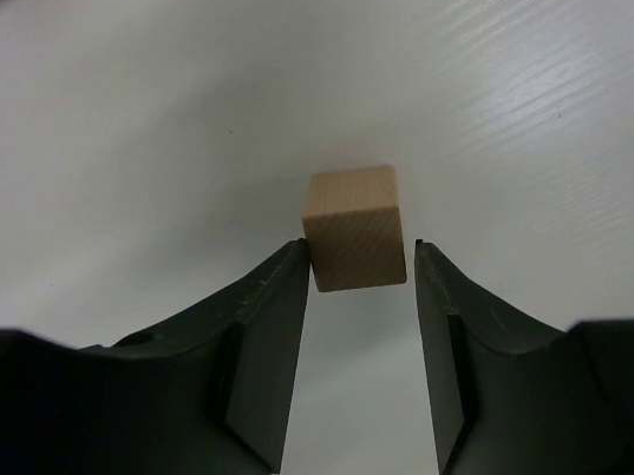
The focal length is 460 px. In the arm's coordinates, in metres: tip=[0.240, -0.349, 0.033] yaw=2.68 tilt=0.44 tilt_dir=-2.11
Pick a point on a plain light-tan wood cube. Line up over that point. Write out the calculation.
Plain light-tan wood cube: at (350, 218)
Spot straight below the gripper: (359, 250)
Gap right in the image ≈ -0.002 m
Gap up in the image ≈ 0.016 m
Image right, in the arm's axes = (cos(yaw), sin(yaw)) = (cos(2.68), sin(2.68)) = (-0.895, 0.445)
Image up, in the arm's axes = (-sin(yaw), cos(yaw)) = (-0.445, -0.895)
Move = gap right · image right + gap up · image up = -0.002 · (-0.895, 0.445) + 0.016 · (-0.445, -0.895) = (-0.005, -0.015) m
New position = tip + move = (0.240, -0.349) + (-0.005, -0.015) = (0.235, -0.364) m
Distance to move = √((-0.005)² + (-0.015)²) = 0.016 m
Already lined up (within 0.02 m)? 0.016 < 0.02, so yes
